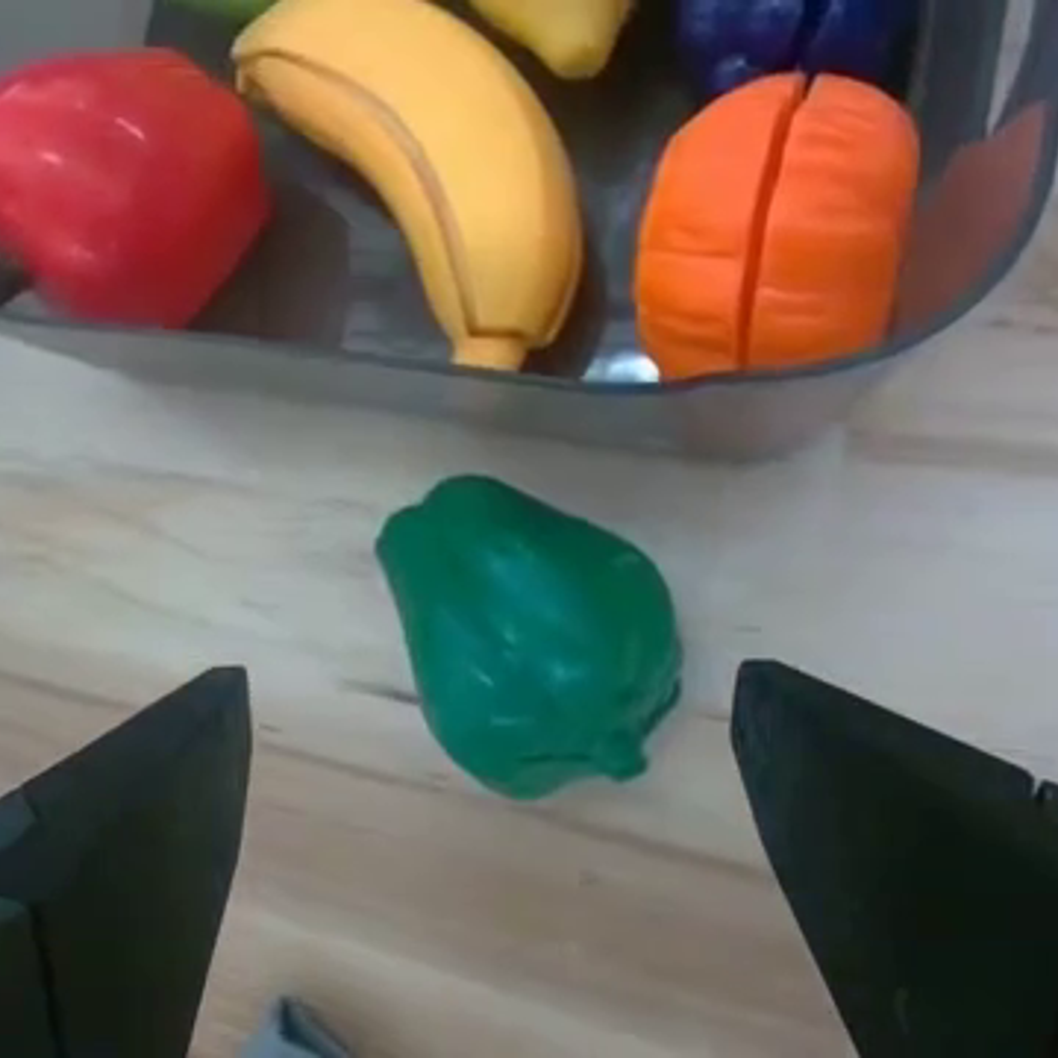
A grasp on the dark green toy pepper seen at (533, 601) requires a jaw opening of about 4 cm.
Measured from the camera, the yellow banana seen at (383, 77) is 17 cm away.
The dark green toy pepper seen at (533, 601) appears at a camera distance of 14 cm.
